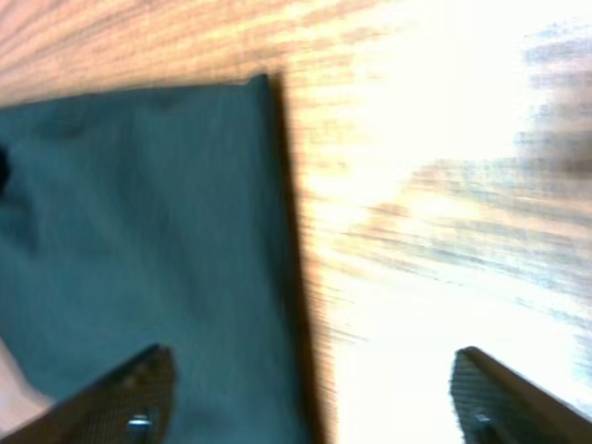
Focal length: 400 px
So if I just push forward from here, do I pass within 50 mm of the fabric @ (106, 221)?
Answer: no
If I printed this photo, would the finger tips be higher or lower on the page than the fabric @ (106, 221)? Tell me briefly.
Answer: In the photo, the finger tips appear lower than the fabric @ (106, 221).
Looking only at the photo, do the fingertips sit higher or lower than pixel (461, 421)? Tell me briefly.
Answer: The fingertips are higher in the photo.
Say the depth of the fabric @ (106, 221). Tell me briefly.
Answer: Roughly 230 mm.
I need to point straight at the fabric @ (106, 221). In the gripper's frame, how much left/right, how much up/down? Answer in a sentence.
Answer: Move 120 mm to the left and 25 mm down.
